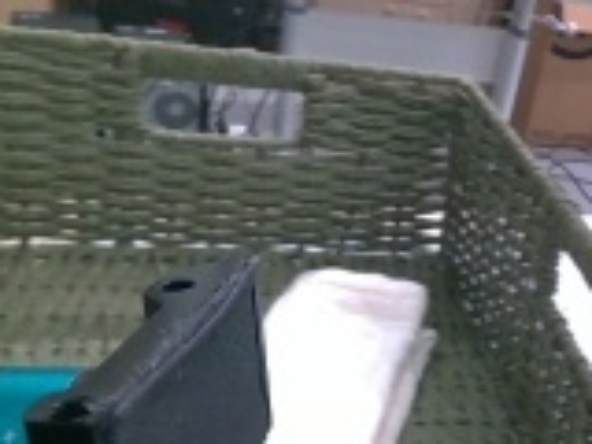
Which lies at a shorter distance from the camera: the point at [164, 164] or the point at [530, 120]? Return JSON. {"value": "point at [164, 164]"}
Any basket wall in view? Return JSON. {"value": true}
